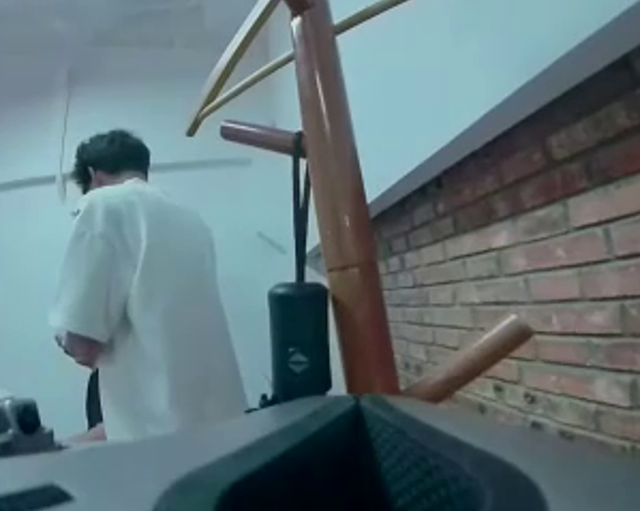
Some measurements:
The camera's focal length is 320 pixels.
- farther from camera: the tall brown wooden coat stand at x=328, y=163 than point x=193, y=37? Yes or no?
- no
